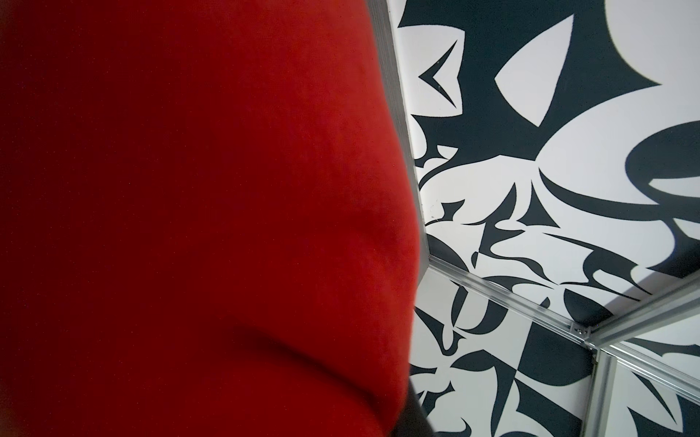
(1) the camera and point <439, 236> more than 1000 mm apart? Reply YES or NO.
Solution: NO.
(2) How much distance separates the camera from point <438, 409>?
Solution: 624 mm.
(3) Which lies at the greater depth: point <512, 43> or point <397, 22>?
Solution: Point <397, 22>.
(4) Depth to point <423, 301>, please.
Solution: 763 mm.
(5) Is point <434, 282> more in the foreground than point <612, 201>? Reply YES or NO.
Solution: NO.
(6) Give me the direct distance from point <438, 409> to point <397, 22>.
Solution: 782 mm.
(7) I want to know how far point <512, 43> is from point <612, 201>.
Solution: 252 mm.
